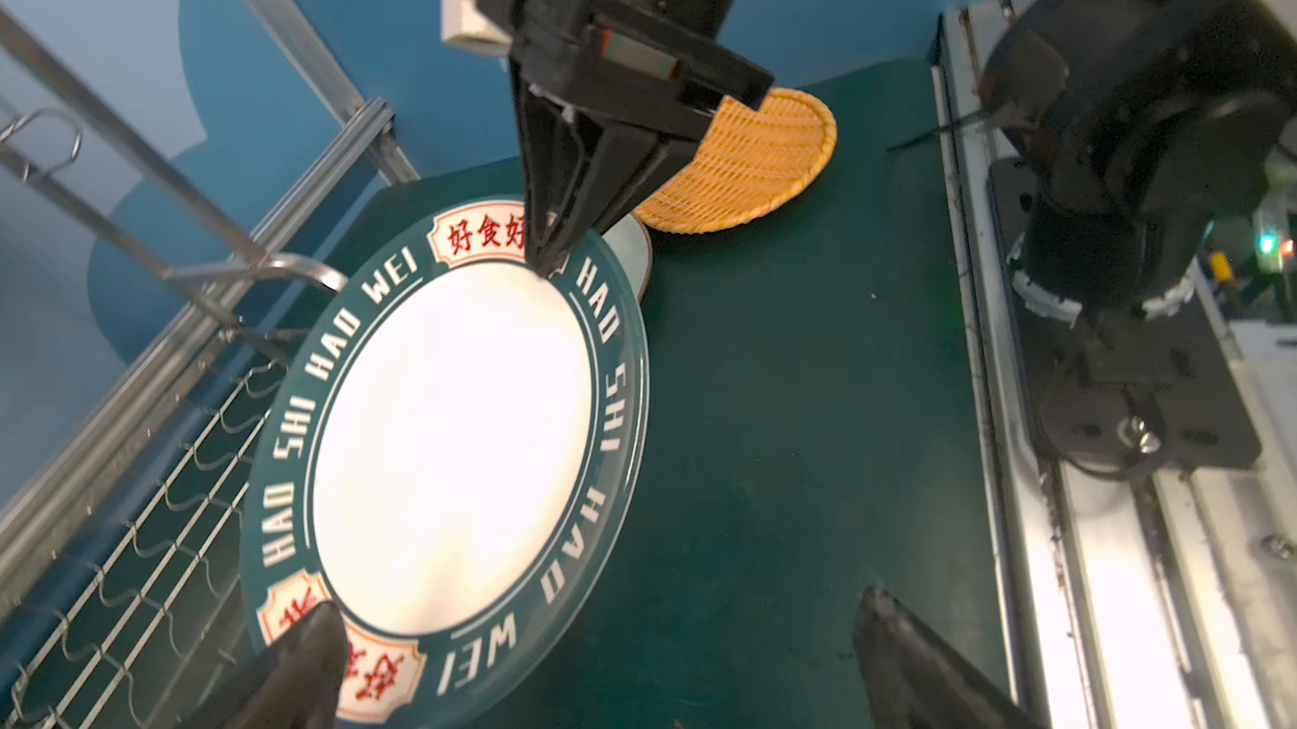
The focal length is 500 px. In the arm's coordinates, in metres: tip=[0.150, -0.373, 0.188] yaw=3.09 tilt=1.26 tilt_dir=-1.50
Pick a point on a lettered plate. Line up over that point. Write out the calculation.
Lettered plate: pixel (451, 441)
Going straight down, the gripper lands: below the picture
Gap right in the picture ≈ -0.084 m
Gap up in the picture ≈ 0.079 m
Picture right, in the arm's axes = (cos(yaw), sin(yaw)) = (cos(3.09), sin(3.09)) = (-0.999, 0.052)
Picture up, in the arm's axes = (-sin(yaw), cos(yaw)) = (-0.052, -0.999)
Move = gap right * picture right + gap up * picture up = -0.084 * (-0.999, 0.052) + 0.079 * (-0.052, -0.999) = (0.080, -0.083) m
New position = tip + move = (0.150, -0.373) + (0.080, -0.083) = (0.230, -0.456) m
Length of the move = sqrt(0.080^2 + (-0.083)^2) = 0.115 m
Lined up already (within 0.02 m)? 0.115 >= 0.02, so no
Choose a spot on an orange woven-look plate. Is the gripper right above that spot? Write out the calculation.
Orange woven-look plate: pixel (765, 151)
Going straight down, the gripper lands: below the picture
Gap right in the picture ≈ 0.092 m
Gap up in the picture ≈ 0.359 m
Picture right, in the arm's axes = (cos(yaw), sin(yaw)) = (cos(3.09), sin(3.09)) = (-0.999, 0.052)
Picture up, in the arm's axes = (-sin(yaw), cos(yaw)) = (-0.052, -0.999)
Move = gap right * picture right + gap up * picture up = 0.092 * (-0.999, 0.052) + 0.359 * (-0.052, -0.999) = (-0.111, -0.354) m
New position = tip + move = (0.150, -0.373) + (-0.111, -0.354) = (0.039, -0.727) m
Length of the move = sqrt((-0.111)^2 + (-0.354)^2) = 0.371 m
Lined up (within 0.02 m)? 0.371 >= 0.02, so no
